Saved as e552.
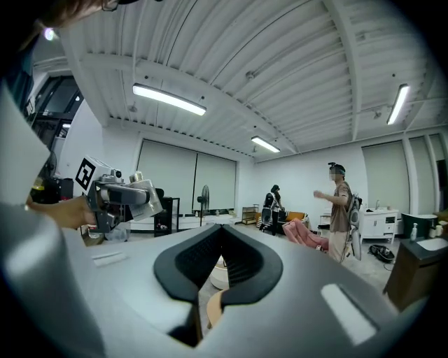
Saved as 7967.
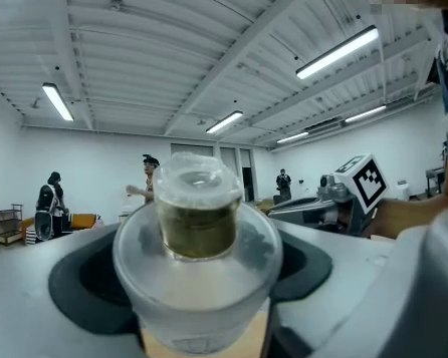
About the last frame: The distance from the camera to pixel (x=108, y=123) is 10 feet.
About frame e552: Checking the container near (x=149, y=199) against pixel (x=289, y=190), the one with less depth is the container near (x=149, y=199).
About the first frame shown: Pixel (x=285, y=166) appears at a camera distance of 12 feet.
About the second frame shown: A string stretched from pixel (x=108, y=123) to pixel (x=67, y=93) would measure 5 feet.
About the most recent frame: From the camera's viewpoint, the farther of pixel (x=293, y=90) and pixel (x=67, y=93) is pixel (x=293, y=90).
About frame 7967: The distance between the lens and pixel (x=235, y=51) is 5 feet.
